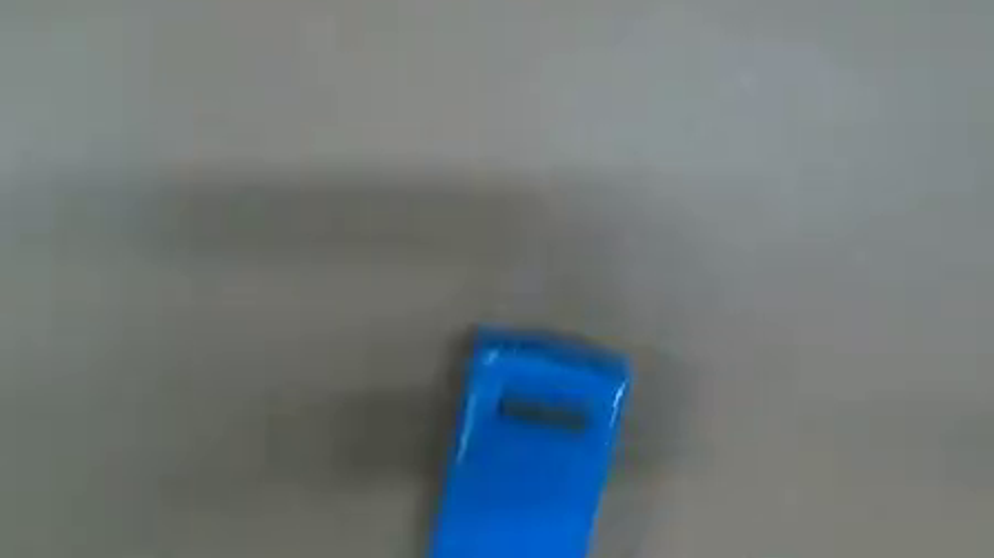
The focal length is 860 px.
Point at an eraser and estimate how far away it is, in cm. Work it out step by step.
Location: (523, 492)
Edges: (444, 479), (596, 513)
Span in pixels = √((596 − 444)² + (513 − 479)²) = 156 px
True span ≈ 5.2 cm
Depth = focal length × true span ÷ span in pixels = 860 × 5.2 ÷ 156 = 28.7 cm
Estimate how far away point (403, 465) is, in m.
0.321
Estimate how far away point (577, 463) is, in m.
0.288
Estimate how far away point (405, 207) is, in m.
0.309
